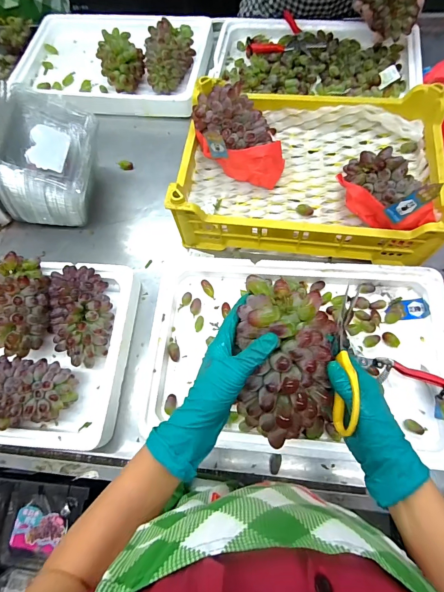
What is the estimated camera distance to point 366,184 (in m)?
0.516

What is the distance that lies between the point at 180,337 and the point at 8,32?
107.8cm

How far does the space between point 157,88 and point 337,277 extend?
2.084 feet

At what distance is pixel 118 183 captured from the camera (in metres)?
0.728

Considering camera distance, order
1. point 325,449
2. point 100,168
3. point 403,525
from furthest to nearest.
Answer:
point 100,168 > point 325,449 > point 403,525

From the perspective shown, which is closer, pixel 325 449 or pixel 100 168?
pixel 325 449

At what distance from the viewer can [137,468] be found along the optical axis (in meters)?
0.305

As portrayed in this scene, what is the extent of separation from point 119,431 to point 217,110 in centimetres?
58.8

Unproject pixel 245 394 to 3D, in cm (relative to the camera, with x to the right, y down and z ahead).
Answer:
(2.4, 10.0, 32.8)

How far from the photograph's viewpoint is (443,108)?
0.560 metres

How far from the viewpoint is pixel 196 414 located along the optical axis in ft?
0.972

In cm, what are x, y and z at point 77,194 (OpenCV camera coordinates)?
(-27.4, -19.2, 60.1)

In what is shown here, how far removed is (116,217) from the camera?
695 mm

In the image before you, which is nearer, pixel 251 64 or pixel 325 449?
pixel 325 449

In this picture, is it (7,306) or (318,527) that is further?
(7,306)

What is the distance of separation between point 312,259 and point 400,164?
0.212 metres

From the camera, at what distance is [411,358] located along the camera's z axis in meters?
0.505

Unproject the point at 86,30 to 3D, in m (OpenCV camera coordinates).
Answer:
(-0.399, -0.786, 0.924)

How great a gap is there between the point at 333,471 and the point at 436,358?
238 millimetres

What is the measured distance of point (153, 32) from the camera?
742 mm

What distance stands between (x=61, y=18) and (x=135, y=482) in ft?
4.100

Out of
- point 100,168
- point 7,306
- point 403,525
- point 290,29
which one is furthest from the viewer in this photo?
point 290,29

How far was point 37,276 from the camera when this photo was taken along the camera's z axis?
57.1 cm
